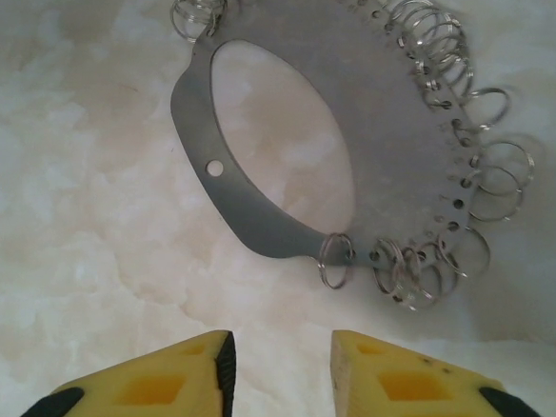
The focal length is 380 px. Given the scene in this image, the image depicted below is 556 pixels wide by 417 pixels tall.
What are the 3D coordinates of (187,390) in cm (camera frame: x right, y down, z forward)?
(-1.6, 3.1, 6.4)

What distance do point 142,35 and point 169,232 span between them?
0.370 feet

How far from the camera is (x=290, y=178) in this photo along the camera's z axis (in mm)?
173

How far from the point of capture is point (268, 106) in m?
0.182

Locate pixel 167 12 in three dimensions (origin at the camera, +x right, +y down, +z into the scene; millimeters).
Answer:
(-61, -108, 206)

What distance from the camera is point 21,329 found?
0.179 meters

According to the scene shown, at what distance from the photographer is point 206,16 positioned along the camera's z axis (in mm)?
200

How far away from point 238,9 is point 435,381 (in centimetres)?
19.5

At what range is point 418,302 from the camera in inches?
5.98

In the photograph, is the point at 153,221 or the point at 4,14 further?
the point at 4,14

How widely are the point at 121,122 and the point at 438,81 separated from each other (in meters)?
0.158

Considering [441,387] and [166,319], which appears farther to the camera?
[166,319]

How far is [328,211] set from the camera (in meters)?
0.166

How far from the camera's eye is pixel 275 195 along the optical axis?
17.2cm

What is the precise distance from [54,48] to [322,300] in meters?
0.205

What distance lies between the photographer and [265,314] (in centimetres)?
16.1

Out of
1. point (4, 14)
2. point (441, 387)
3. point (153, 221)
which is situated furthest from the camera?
point (4, 14)
